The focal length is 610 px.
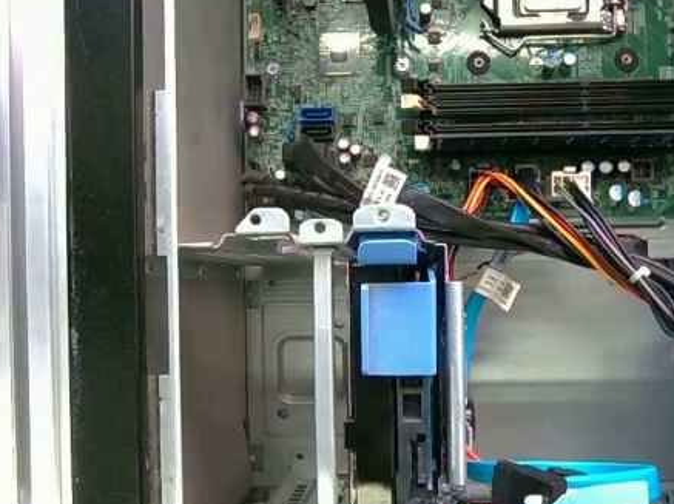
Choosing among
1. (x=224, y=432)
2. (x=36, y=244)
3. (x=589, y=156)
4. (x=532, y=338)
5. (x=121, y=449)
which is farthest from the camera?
(x=36, y=244)

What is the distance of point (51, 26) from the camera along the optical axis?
0.357 m

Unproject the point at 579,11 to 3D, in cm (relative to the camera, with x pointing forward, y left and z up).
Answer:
(30.3, -12.2, 12.1)

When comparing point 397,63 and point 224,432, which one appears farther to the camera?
point 397,63

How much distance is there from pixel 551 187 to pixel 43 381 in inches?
11.41

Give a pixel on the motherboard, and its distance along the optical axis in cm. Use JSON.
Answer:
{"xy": [517, 50], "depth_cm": 30.7}

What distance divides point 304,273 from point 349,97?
3.71 inches

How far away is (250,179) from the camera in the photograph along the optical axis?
0.957 feet

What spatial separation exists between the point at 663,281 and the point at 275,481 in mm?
217

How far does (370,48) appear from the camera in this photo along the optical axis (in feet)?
1.043

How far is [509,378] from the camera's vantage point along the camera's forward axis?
1.040 feet

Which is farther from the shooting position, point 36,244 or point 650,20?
point 36,244

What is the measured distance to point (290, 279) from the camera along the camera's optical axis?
33.1 centimetres

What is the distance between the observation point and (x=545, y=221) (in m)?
0.255

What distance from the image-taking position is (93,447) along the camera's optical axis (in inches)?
6.31

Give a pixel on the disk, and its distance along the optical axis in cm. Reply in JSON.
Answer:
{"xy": [397, 329], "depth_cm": 17.0}

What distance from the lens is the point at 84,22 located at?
6.58 inches

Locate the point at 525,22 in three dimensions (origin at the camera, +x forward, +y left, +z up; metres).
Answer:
(0.305, -0.095, 0.115)

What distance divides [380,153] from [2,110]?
0.214 m
